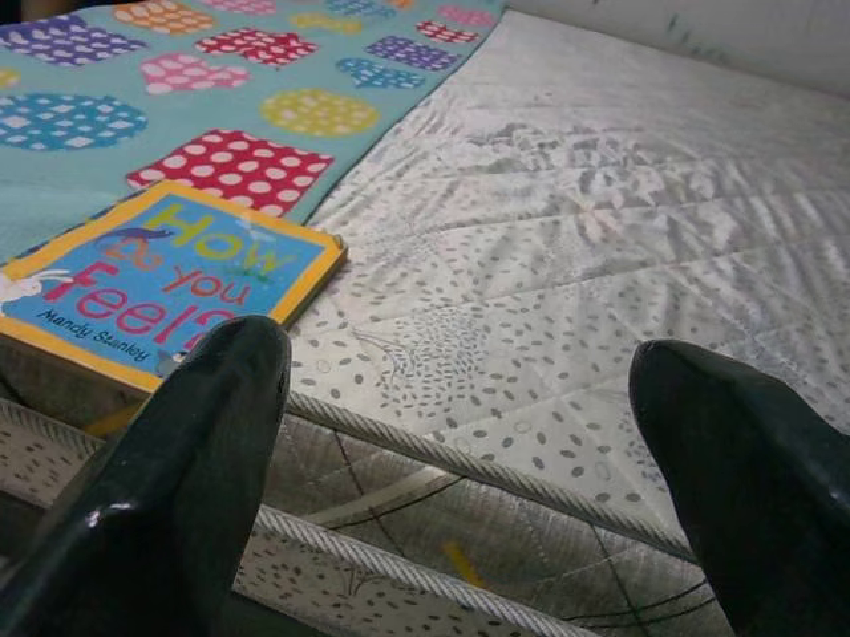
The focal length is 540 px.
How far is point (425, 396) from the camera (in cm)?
32.1
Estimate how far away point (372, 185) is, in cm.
51.2
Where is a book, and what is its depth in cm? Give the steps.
Location: (120, 295)
Opposite edges: (33, 346), (287, 221)
Apparent span = √((287 - 33)² + (346 - 221)²) = 283 px
Actual span ≈ 18.6 cm
Depth = focal length × actual span / apparent span = 540 × 18.6 / 283 = 35.5 cm
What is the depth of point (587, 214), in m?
0.540
